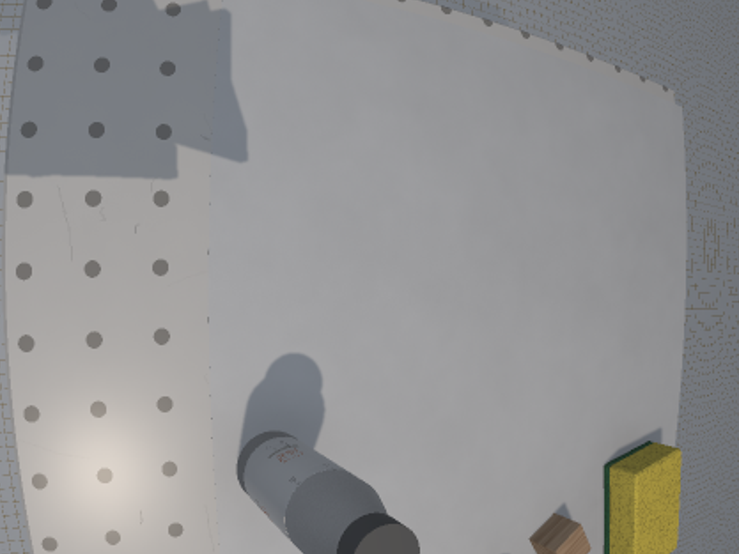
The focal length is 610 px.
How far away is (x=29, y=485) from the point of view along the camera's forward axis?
26.4 cm

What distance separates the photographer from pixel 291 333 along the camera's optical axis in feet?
1.098

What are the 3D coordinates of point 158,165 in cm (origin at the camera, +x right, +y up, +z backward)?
(-11.0, 6.0, -30.1)

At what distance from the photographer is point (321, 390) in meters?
0.343

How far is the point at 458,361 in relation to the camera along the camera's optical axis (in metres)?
0.388

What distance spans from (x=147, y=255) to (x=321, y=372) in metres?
0.118

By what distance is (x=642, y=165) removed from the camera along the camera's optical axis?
1.579 ft

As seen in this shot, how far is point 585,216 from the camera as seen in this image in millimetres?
445

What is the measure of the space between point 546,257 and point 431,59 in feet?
0.532

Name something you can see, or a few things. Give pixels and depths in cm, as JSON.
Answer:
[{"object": "cube", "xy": [560, 540], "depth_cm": 40.2}, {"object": "sponge", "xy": [642, 507], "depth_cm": 43.3}, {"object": "bottle", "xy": [325, 508], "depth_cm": 23.1}]

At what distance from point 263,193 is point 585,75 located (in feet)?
0.937

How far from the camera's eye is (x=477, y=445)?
15.60 inches

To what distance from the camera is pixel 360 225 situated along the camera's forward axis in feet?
1.165

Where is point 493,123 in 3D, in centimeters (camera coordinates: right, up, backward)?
(8.4, 10.7, -40.3)
